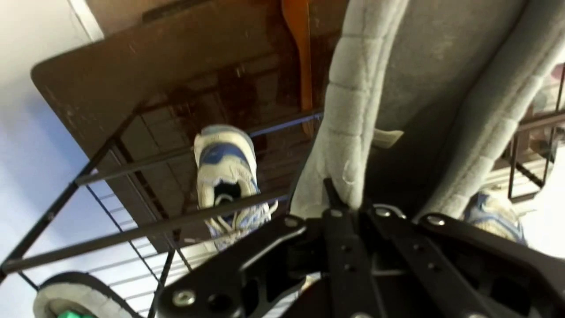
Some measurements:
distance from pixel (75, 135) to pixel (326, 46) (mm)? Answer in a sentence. distance from pixel (75, 135) to pixel (326, 46) is roughly 516 millimeters
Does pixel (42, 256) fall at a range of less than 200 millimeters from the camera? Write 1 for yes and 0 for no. 0
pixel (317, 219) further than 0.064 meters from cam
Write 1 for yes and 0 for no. 1
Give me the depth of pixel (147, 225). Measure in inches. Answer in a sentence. The distance from the camera to pixel (147, 225) is 14.1 inches.
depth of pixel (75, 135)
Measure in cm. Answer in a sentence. Pixel (75, 135) sits 64.1 centimeters from the camera.
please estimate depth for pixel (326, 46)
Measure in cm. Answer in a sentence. From where the picture was taken, pixel (326, 46) is about 57.6 centimeters away.
